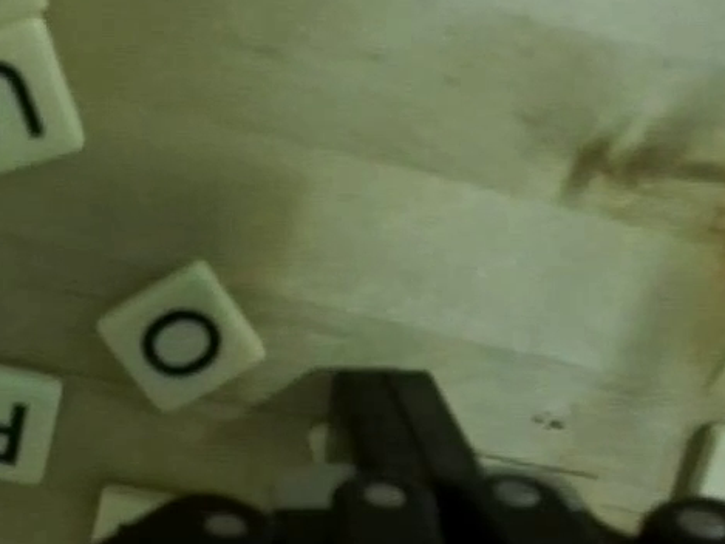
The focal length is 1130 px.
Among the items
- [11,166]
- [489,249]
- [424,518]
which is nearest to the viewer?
[424,518]

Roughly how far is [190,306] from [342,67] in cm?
4.0

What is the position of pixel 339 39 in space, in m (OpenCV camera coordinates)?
(-0.003, -0.030, 0.152)

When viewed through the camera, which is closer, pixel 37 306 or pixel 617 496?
pixel 37 306

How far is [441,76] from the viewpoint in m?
0.156

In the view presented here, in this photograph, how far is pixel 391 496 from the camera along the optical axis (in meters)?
0.128

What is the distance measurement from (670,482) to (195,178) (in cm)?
9.1

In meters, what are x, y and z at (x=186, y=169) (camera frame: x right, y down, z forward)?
(-0.024, -0.014, 0.156)

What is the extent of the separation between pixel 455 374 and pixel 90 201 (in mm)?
61

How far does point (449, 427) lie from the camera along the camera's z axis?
0.494ft

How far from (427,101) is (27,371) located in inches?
2.73

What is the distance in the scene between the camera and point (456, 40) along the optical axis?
0.154m

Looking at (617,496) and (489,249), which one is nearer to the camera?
(489,249)

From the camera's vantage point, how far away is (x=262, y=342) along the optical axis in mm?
169

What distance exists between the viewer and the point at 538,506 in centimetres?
13.0

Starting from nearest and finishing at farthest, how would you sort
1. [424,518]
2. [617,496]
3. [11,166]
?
[424,518], [11,166], [617,496]

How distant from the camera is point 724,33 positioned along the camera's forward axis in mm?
159

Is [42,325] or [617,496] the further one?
[617,496]

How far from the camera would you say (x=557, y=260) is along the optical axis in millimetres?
170

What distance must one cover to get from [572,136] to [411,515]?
62mm

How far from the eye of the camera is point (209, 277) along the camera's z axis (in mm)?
161

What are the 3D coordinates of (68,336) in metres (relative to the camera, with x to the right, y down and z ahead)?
(-0.043, 0.009, 0.164)

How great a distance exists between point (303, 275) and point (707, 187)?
0.186ft
